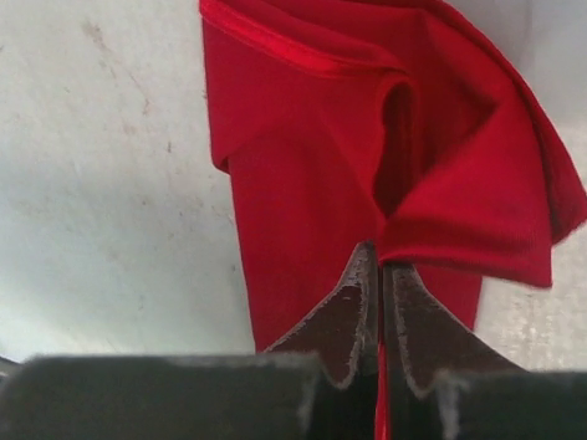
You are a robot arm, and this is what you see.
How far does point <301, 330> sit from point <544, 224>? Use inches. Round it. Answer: 3in.
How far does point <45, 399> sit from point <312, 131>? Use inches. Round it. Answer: 5in.
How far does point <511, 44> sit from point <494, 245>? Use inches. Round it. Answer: 2in.
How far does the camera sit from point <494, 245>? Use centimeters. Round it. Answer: 14cm.
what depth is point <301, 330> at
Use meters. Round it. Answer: 0.09m.
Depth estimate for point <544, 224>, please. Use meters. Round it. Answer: 0.14m.
